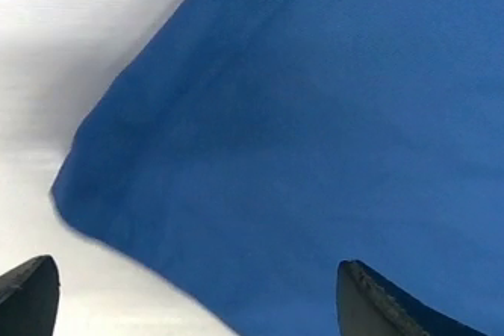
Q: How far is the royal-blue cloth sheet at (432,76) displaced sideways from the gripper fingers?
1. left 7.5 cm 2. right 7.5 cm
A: 2
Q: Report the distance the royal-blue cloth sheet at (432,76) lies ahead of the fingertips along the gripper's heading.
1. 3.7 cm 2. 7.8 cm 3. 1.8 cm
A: 2
